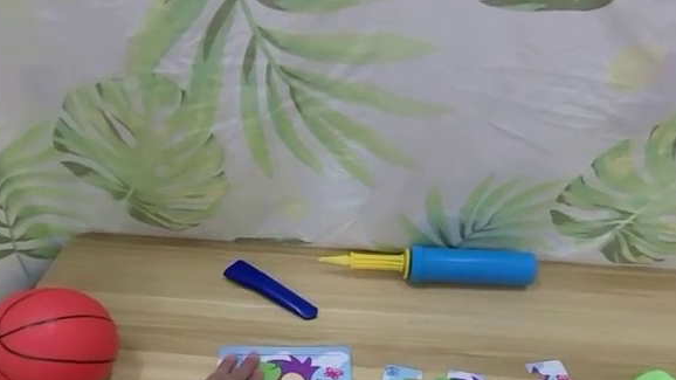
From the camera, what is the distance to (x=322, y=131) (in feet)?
2.223

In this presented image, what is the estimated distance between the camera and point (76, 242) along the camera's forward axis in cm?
77.3

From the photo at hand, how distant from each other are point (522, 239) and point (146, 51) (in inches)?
19.93

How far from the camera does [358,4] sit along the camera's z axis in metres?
0.575

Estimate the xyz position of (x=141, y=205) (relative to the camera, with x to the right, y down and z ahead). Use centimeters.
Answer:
(-24.9, 2.3, 73.0)

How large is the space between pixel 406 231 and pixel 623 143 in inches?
10.79

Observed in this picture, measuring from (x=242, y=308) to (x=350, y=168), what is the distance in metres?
0.231

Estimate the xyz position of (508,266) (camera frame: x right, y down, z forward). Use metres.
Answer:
(0.216, 0.107, 0.707)

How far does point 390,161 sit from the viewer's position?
690 millimetres

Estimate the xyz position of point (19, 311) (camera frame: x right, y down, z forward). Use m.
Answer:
(-0.295, 0.124, 0.516)

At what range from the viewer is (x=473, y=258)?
2.323ft

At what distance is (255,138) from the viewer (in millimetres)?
659

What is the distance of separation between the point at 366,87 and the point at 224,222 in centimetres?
28.1

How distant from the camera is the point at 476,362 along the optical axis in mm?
617

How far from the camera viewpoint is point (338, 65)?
62.0 centimetres

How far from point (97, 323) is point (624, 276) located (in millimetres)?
646

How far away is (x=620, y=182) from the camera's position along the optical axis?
27.06 inches

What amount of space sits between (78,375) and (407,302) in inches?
14.88
